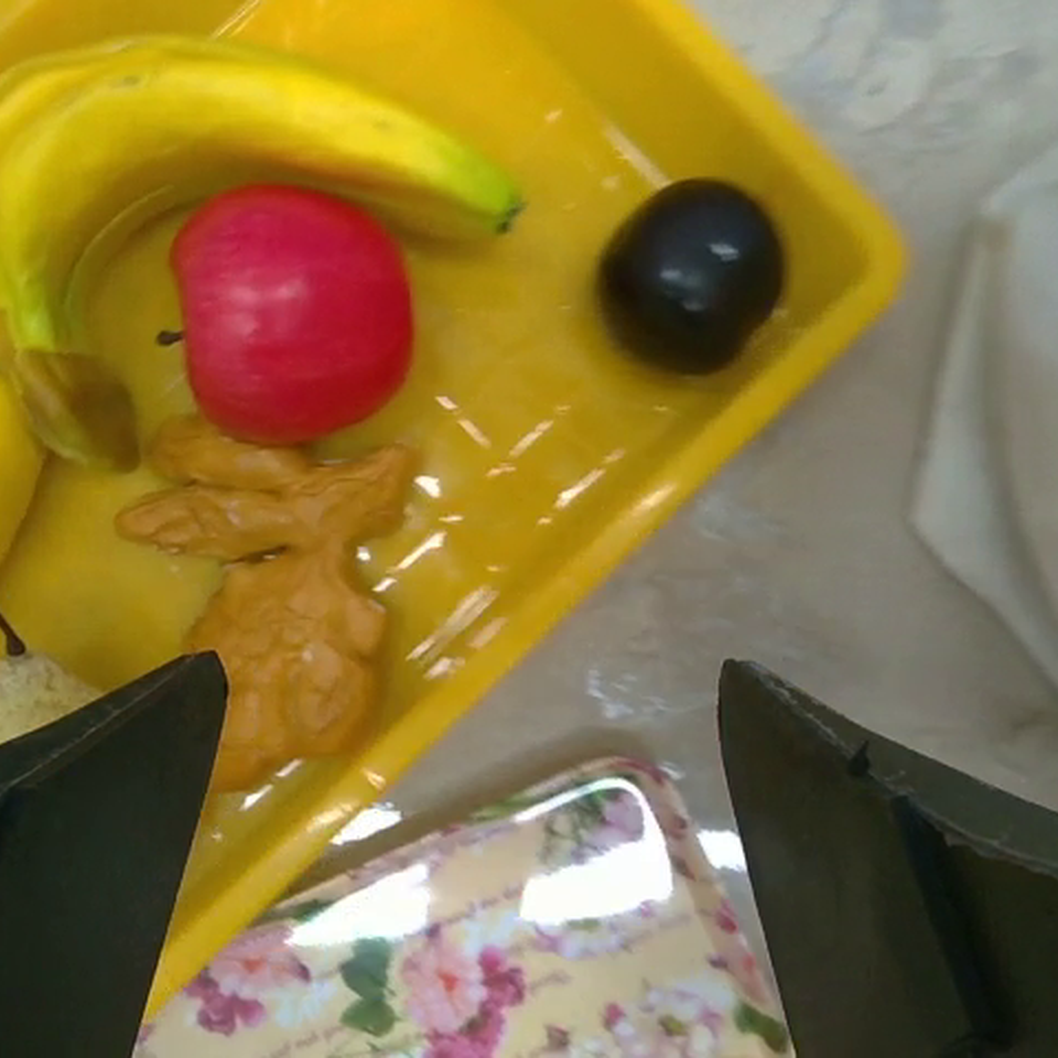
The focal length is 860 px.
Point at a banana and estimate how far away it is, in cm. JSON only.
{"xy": [236, 124], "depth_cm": 24.2}
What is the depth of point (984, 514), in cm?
30.1
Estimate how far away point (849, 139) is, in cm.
32.0
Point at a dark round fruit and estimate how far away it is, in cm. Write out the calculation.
Position in the image: (686, 272)
Edges: (630, 350), (753, 201)
Apparent size = √((753 - 630)² + (350 - 201)²) = 193 px
Real size ≈ 5.8 cm
Distance from the camera = focal length × real size / apparent size = 860 × 5.8 / 193 = 25.8 cm
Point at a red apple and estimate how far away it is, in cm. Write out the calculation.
Position in the image: (292, 309)
Edges: (280, 185), (311, 439)
Apparent size = √((311 - 280)² + (439 - 185)²) = 256 px
Real size ≈ 7.4 cm
Distance from the camera = focal length × real size / apparent size = 860 × 7.4 / 256 = 24.9 cm
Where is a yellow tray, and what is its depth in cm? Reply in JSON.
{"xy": [829, 221], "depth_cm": 26.1}
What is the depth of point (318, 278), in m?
0.24
